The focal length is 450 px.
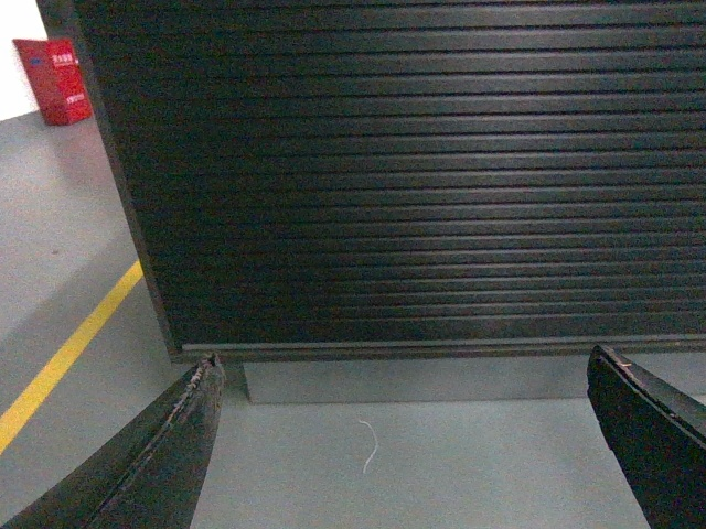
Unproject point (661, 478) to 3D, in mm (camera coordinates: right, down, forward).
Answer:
(53, 36, 78)

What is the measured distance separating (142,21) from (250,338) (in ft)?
1.436

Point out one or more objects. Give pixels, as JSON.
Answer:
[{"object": "red box", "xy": [51, 81]}]

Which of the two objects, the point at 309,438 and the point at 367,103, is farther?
the point at 309,438

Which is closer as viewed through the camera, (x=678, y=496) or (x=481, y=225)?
(x=678, y=496)

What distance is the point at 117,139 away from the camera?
1.686 feet

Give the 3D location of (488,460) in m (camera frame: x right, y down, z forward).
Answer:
(0.195, 0.290, 0.690)

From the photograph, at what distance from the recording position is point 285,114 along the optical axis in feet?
1.684

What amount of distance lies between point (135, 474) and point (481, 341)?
0.674m

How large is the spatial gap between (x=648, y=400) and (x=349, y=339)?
61.3 centimetres

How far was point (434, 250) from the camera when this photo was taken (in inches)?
24.11

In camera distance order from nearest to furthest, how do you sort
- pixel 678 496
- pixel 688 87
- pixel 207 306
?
pixel 678 496, pixel 688 87, pixel 207 306

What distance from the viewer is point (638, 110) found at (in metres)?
0.510

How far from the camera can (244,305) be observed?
2.208 feet

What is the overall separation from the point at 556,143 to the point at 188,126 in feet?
1.460

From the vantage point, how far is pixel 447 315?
26.43 inches

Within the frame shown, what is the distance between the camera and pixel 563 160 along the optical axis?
1.770 feet

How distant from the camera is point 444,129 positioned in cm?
53.0
